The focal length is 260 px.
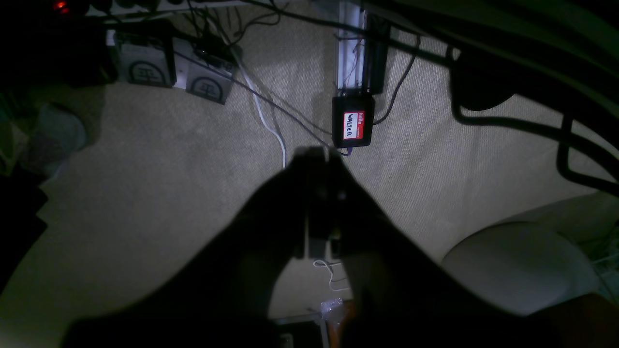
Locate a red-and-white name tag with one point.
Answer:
[354,124]

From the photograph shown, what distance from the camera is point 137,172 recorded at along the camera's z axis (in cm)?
39.9
